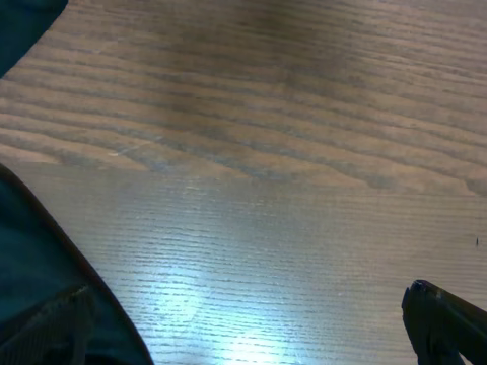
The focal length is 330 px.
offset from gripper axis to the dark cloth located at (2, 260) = 166 millimeters to the left / 71 millimeters down
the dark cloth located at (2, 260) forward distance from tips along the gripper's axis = 103 millimeters
